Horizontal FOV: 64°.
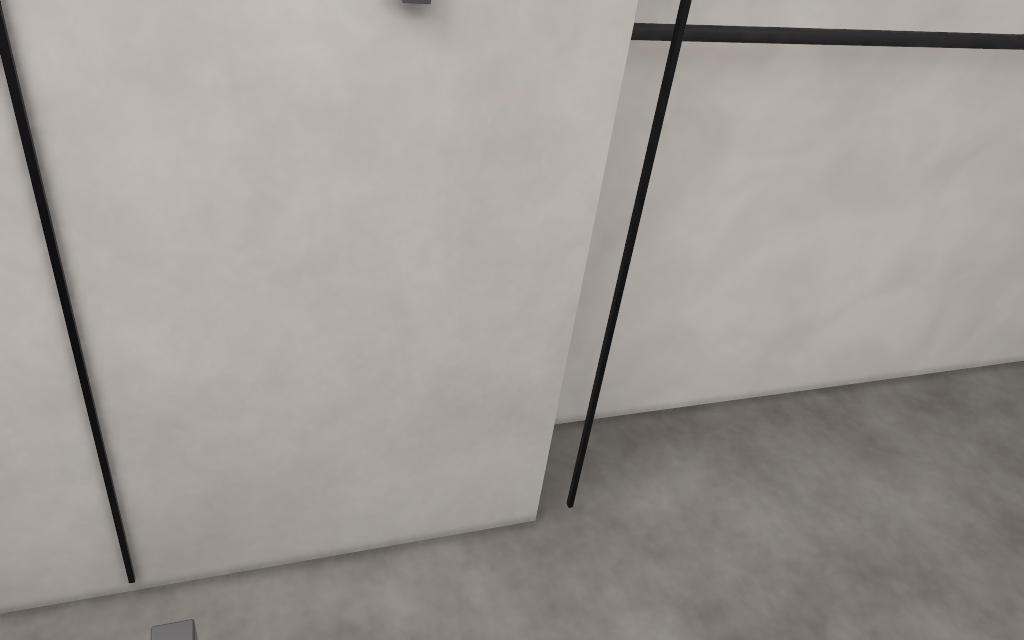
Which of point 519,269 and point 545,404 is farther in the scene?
point 545,404

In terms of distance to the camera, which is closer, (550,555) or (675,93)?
(675,93)

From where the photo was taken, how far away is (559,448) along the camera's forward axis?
8.908ft

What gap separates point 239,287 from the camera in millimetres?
1684

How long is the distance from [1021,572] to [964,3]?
5.589 feet

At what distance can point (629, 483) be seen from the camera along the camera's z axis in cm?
262.2

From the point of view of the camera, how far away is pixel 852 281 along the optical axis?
2.850m

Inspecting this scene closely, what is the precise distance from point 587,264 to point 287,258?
3.364ft

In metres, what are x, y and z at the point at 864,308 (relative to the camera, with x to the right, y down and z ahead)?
(1.274, -0.042, 2.956)

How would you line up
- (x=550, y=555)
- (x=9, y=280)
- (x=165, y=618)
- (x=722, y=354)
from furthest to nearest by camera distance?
(x=722, y=354), (x=550, y=555), (x=165, y=618), (x=9, y=280)

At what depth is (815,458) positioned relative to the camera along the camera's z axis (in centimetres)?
282.3

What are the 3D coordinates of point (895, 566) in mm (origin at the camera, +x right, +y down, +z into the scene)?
(1158, 744, 2469)

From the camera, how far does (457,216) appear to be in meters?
1.745

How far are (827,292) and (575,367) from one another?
93.8 centimetres

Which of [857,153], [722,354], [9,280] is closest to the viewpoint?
[9,280]

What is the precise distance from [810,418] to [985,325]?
35.12 inches

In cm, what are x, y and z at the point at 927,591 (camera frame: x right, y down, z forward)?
(122.2, 79.9, 240.6)

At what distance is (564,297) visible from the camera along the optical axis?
1970 millimetres

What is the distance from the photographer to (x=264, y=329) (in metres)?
1.762

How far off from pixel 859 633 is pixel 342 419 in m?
1.531

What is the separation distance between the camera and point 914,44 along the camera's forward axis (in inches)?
79.68

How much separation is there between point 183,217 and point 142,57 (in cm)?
30.8
